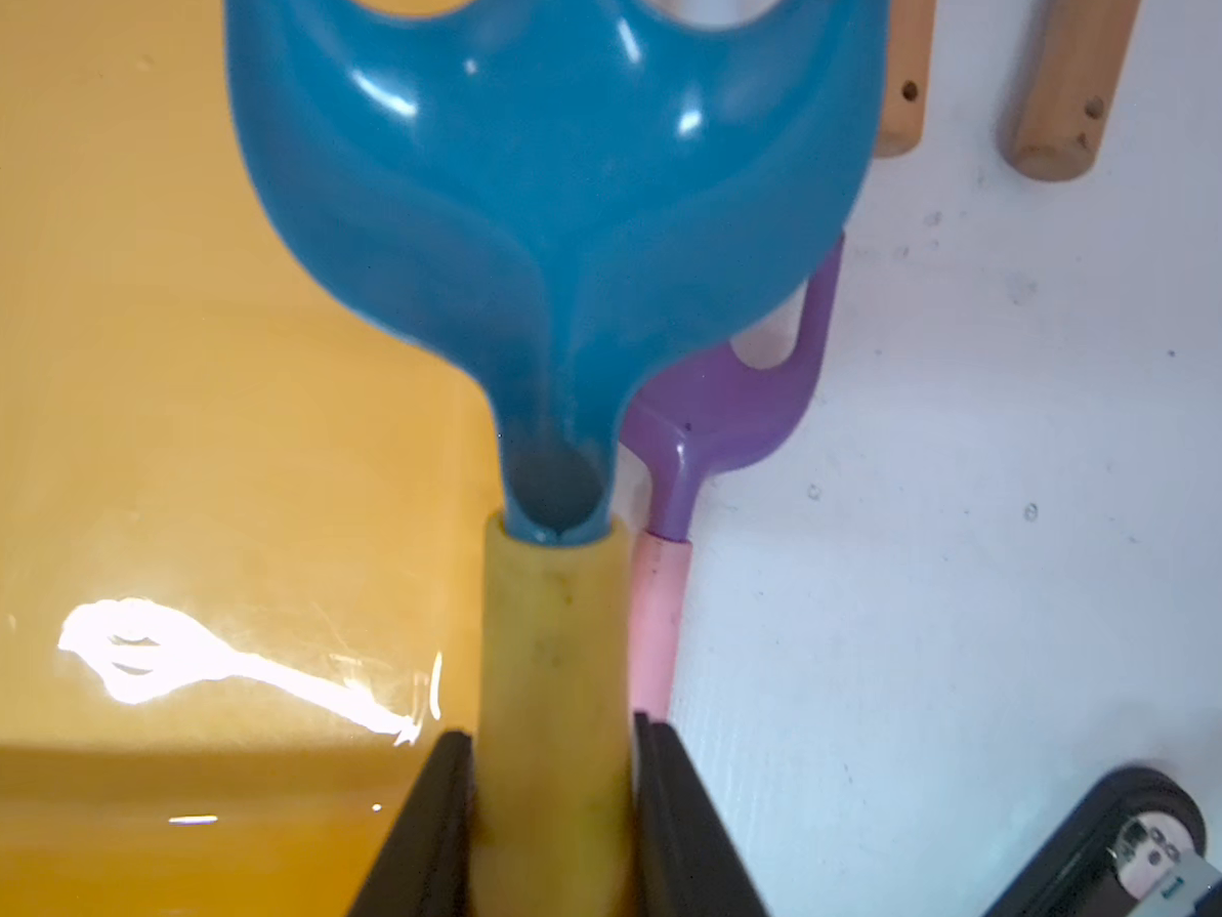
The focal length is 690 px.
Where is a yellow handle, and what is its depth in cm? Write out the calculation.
Pixel: (550, 755)
Edge pixels: (474, 751), (630, 755)
Size in pixels = √((630 - 474)² + (755 - 751)²) = 156 px
Actual size ≈ 1.8 cm
Depth = focal length × actual size / size in pixels = 690 × 1.8 / 156 = 8.0 cm
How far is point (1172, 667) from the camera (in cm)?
24.6
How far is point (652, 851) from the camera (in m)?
0.073
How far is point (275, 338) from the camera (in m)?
0.219
